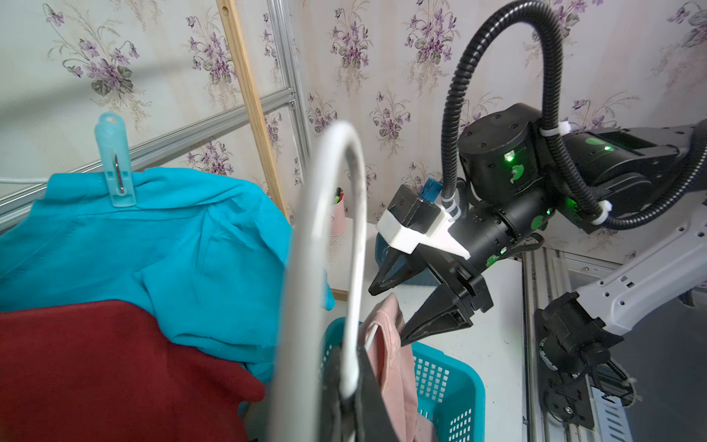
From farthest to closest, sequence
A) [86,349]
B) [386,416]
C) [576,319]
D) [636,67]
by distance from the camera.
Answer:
[636,67] → [576,319] → [86,349] → [386,416]

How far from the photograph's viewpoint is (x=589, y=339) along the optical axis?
38.5cm

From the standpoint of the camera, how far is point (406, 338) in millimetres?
242

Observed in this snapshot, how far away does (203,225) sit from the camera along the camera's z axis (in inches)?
8.20

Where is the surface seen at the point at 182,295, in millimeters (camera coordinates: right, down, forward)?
(-129, 56, 192)

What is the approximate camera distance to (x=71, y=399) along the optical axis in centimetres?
16.1

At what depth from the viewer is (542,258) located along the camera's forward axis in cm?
67.7

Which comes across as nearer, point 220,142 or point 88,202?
point 88,202

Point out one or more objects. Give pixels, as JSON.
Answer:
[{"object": "white wire hanger", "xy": [355, 230]}]

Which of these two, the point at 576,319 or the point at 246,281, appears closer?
the point at 246,281

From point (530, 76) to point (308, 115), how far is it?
2.016ft

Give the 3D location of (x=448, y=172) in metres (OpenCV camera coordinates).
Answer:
(0.063, -0.027, 0.157)

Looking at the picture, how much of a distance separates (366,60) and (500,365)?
2.420 ft

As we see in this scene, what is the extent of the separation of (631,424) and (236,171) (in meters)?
0.94

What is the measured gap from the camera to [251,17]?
2.117 ft

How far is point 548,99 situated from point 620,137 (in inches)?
4.72

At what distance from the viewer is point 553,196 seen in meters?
0.22

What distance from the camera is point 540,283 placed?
619 millimetres
